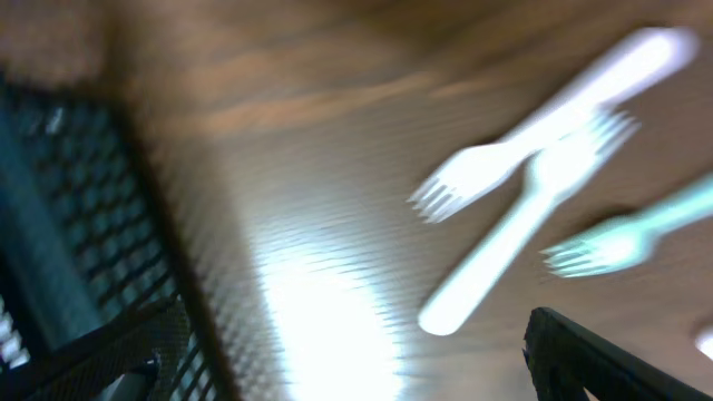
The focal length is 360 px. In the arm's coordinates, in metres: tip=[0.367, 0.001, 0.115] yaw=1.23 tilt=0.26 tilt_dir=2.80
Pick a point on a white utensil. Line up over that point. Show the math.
White utensil: pixel (565, 165)
Spot straight below the gripper: (354, 220)
Gap right in the image ≈ 0.123 m
Gap up in the image ≈ 0.035 m
Image right, in the arm's axes = (cos(yaw), sin(yaw)) = (cos(1.23), sin(1.23)) = (0.334, 0.942)
Image up, in the arm's axes = (-sin(yaw), cos(yaw)) = (-0.942, 0.334)
Move = gap right × image right + gap up × image up = 0.123 × (0.334, 0.942) + 0.035 × (-0.942, 0.334) = (0.008, 0.128) m
Target = tip + move = (0.367, 0.001) + (0.008, 0.128) = (0.375, 0.129) m
Length of the move = √(0.008² + 0.128²) = 0.128 m
Lined up before moving (within 0.02 m)? 0.128 ≥ 0.02, so no
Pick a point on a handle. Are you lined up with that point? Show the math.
Handle: pixel (453, 301)
Spot straight below the gripper: (354, 220)
Gap right in the image ≈ 0.064 m
Gap up in the image ≈ -0.053 m
Image right, in the arm's axes = (cos(yaw), sin(yaw)) = (cos(1.23), sin(1.23)) = (0.334, 0.942)
Image up, in the arm's axes = (-sin(yaw), cos(yaw)) = (-0.942, 0.334)
Move = gap right × image right + gap up × image up = 0.064 × (0.334, 0.942) + (-0.053) × (-0.942, 0.334) = (0.071, 0.043) m
Target = tip + move = (0.367, 0.001) + (0.071, 0.043) = (0.438, 0.044) m
Length of the move = √(0.071² + 0.043²) = 0.083 m
Lined up (within 0.02 m)? 0.083 ≥ 0.02, so no
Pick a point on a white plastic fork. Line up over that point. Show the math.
White plastic fork: pixel (615, 245)
Spot straight below the gripper: (354, 220)
Gap right in the image ≈ 0.160 m
Gap up in the image ≈ -0.014 m
Image right, in the arm's axes = (cos(yaw), sin(yaw)) = (cos(1.23), sin(1.23)) = (0.334, 0.942)
Image up, in the arm's axes = (-sin(yaw), cos(yaw)) = (-0.942, 0.334)
Move = gap right × image right + gap up × image up = 0.160 × (0.334, 0.942) + (-0.014) × (-0.942, 0.334) = (0.067, 0.146) m
Target = tip + move = (0.367, 0.001) + (0.067, 0.146) = (0.434, 0.147) m
Length of the move = √(0.067² + 0.146²) = 0.161 m
Lined up before moving (within 0.02 m)? 0.161 ≥ 0.02, so no
